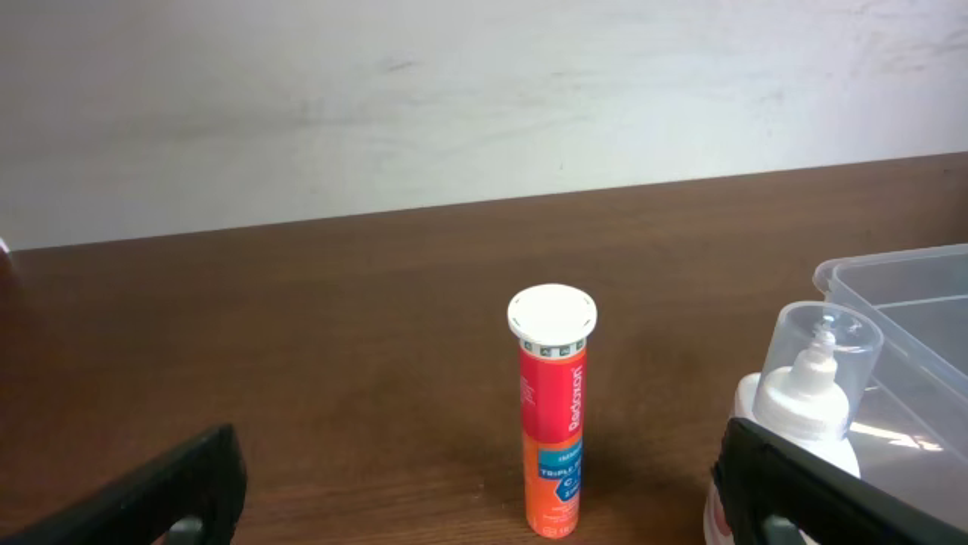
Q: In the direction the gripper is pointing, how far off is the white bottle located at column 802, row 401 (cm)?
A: That'd be 7.5 cm.
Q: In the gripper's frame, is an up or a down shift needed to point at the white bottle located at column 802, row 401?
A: You'd move down.
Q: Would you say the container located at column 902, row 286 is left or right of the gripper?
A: Easy: right.
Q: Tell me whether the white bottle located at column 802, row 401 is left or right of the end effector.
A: Right, no doubt.
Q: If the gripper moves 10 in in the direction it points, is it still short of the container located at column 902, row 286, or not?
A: no
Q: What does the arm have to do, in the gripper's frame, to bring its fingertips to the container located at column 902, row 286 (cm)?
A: Shift 22.8 cm right, 5.1 cm down and 16.6 cm forward.
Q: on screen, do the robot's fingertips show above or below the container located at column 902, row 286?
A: In the frame, the robot's fingertips are below the container located at column 902, row 286.
